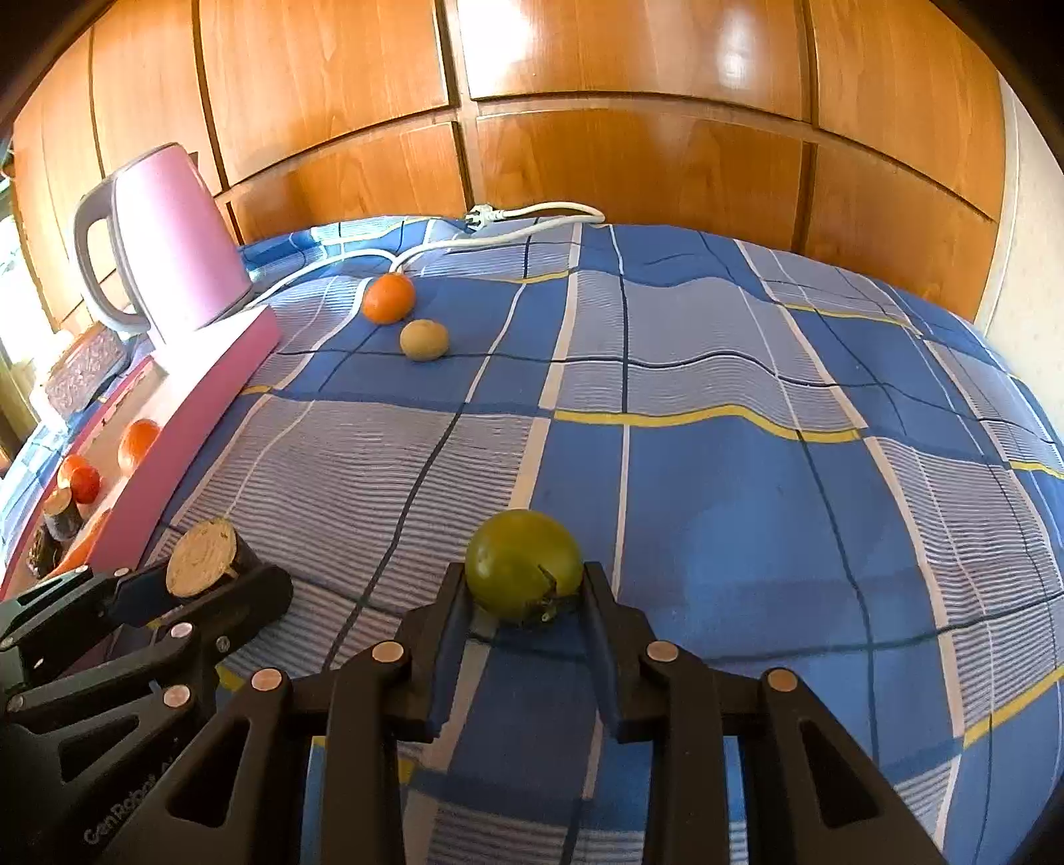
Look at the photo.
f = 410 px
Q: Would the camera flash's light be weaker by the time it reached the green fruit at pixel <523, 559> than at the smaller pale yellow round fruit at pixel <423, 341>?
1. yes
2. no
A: 2
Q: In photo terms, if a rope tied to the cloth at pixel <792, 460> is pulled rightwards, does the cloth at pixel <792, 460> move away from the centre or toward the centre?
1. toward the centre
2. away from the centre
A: 2
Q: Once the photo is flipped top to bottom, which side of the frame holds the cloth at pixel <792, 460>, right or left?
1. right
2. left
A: 1
